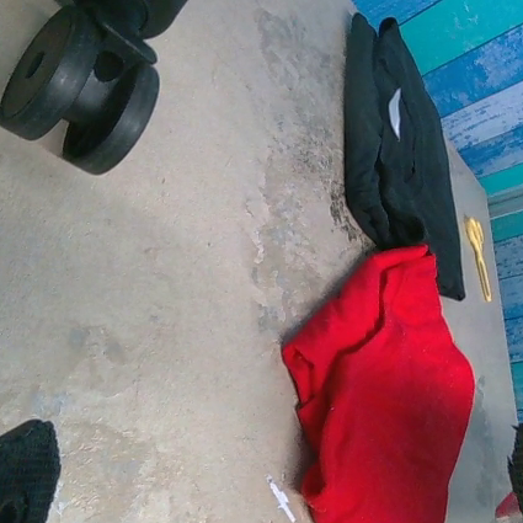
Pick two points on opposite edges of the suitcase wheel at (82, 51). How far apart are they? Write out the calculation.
Real size ≈ 5.3 cm
Edge pixels: (38, 34), (159, 81)
Apparent size = √((159 - 38)² + (81 - 34)²) = 130 px
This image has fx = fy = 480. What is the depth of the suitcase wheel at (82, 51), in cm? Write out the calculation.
Distance from the camera = focal length × real size / apparent size = 480 × 5.3 / 130 = 19.6 cm
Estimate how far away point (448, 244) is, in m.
0.586
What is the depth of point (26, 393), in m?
0.190
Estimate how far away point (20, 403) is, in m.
0.187
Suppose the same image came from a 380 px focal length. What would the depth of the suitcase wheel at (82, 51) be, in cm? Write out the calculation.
Distance from the camera = focal length × real size / apparent size = 380 × 5.3 / 130 = 15.5 cm
